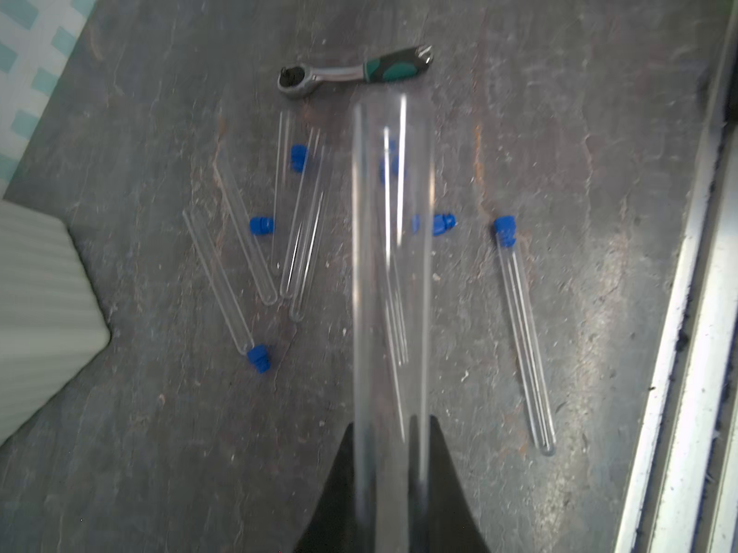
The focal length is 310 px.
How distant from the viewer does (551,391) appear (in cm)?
21.5

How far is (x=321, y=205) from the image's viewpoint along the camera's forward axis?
0.289m

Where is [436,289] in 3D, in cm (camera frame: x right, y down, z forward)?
(5.6, 0.9, 24.8)

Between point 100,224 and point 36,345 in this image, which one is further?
point 100,224

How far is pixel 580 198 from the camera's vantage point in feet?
0.747

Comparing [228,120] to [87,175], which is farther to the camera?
[87,175]

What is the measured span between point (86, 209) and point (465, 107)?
42.4 centimetres

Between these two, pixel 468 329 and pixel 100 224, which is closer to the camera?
pixel 468 329

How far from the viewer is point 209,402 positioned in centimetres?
29.0

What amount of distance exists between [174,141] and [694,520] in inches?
20.91

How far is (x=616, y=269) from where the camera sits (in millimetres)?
214

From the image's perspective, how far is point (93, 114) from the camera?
0.396 metres

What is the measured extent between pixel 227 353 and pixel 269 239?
105 mm

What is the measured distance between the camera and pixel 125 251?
34.6 centimetres

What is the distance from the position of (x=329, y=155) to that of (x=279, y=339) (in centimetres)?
16.6

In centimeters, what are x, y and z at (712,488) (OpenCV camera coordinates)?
(21.6, 12.5, 18.3)

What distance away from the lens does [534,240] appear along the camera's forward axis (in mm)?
232

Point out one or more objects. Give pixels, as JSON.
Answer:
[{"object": "bare glass tube", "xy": [392, 297]}]
